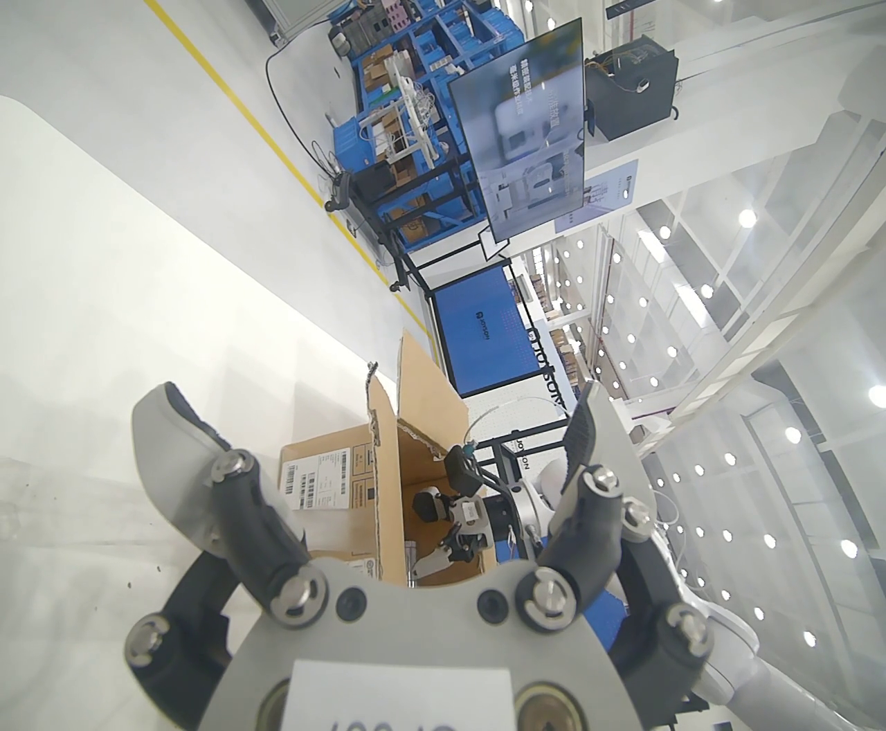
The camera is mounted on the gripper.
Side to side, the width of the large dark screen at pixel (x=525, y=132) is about 0.81 m.
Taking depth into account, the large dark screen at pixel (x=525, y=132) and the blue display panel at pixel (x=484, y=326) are 1.95 m apart.
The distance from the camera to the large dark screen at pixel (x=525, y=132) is 2.19 m.
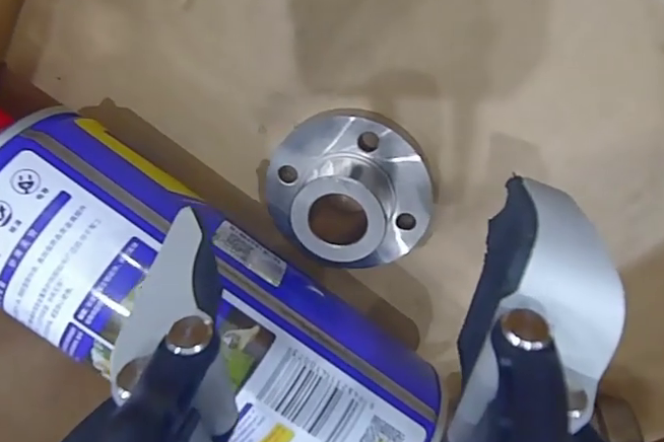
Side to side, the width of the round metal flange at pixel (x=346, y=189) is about 0.05 m.
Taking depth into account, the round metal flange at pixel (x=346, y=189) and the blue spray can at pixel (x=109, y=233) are 0.07 m apart.
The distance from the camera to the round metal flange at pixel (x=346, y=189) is 0.15 m.
